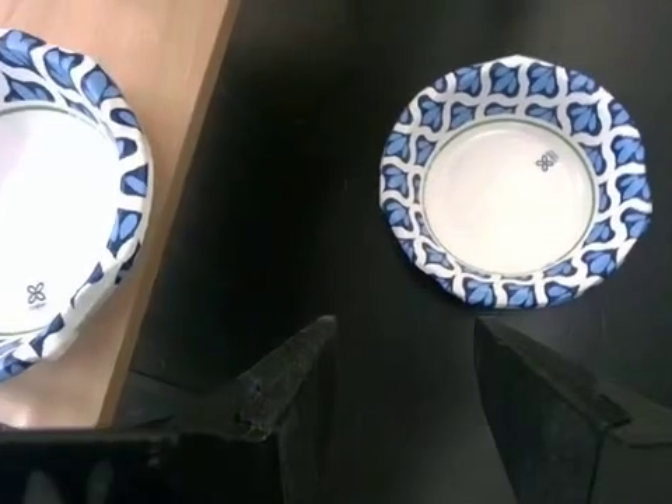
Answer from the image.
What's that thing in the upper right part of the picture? It's a paper-like bowl or plate with a blue and white patterned rim.
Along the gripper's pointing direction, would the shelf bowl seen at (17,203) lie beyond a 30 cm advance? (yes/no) No.
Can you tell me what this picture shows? Seen from above, two blue and white patterned bowls or plates sit apart, one on a wooden surface at the left and one on a dark surface at the right, with black gripper fingers at the bottom.
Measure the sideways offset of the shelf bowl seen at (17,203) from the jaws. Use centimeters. Left 20.8 cm.
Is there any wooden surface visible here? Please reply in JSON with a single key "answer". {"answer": "yes"}
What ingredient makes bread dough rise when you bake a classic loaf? Yeast
